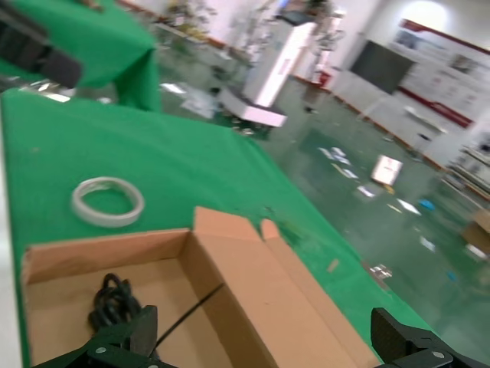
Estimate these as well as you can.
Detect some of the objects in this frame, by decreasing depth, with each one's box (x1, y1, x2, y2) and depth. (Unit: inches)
black display screen: [350, 41, 413, 94], 204.0 in
white box: [371, 155, 403, 186], 139.7 in
white paper sheet: [397, 199, 421, 215], 135.9 in
white paper sheet: [160, 83, 186, 94], 120.3 in
white robot pedestal: [218, 12, 316, 127], 116.4 in
white paper sheet: [420, 237, 436, 252], 112.3 in
white tape roll: [71, 177, 145, 228], 14.9 in
open cardboard box: [24, 208, 378, 368], 14.1 in
black coiled cable: [89, 274, 142, 332], 12.0 in

